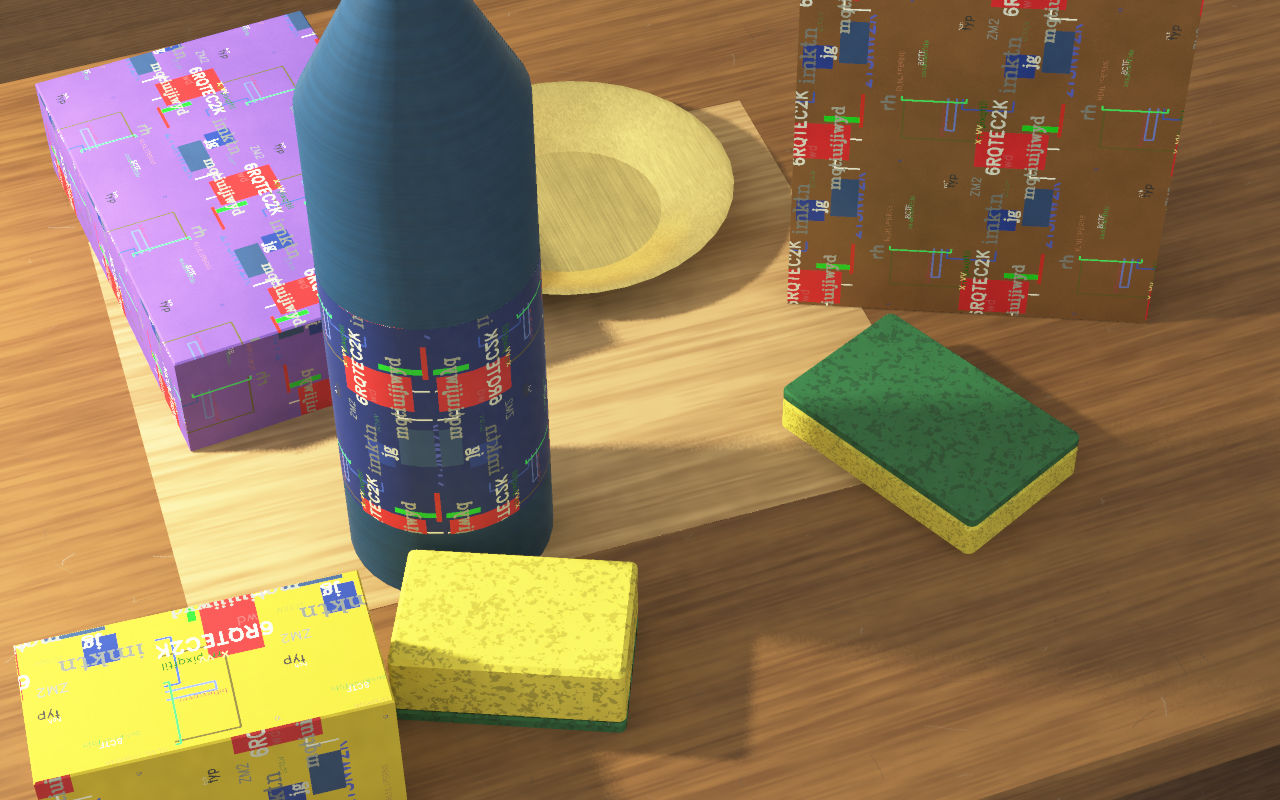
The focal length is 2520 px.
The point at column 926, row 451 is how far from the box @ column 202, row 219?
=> 13.6 inches
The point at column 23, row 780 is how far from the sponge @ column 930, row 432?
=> 16.0 inches
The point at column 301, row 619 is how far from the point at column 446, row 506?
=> 3.6 inches
